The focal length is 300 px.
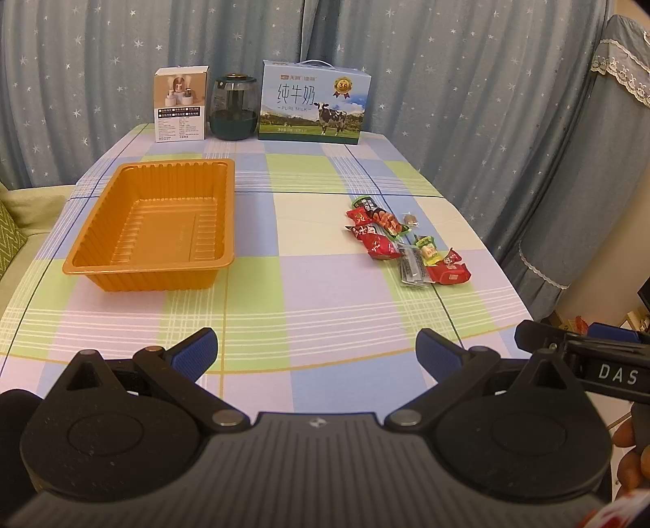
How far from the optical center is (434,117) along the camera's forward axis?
975mm

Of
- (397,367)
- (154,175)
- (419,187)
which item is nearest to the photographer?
(397,367)

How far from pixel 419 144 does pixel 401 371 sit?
3.164 feet

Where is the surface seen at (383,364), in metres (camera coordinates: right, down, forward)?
(0.075, 0.122, 0.325)

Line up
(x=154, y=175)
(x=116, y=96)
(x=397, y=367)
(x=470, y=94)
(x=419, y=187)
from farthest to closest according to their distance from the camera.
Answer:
(x=470, y=94) → (x=116, y=96) → (x=419, y=187) → (x=154, y=175) → (x=397, y=367)

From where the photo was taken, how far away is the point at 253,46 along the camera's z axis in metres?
0.764

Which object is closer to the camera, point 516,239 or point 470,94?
point 470,94

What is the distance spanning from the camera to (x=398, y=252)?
0.449m

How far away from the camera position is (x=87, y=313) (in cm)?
29.8

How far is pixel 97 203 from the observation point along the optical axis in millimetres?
357

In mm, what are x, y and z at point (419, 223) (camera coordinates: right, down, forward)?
(194, -63, 555)

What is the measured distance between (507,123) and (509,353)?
3.610ft

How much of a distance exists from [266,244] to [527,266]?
1340mm

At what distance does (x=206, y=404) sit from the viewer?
0.063 metres

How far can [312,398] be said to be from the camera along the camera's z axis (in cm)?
28.4

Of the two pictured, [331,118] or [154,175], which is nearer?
[154,175]

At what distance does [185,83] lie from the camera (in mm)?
598

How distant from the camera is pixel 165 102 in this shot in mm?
612

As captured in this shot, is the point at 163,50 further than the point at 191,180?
Yes

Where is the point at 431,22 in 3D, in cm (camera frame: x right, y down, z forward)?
(37.7, -77.9, 72.8)

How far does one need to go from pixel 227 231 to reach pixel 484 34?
46.00 inches

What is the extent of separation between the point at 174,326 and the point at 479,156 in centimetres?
132.3

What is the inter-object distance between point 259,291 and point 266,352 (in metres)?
0.090
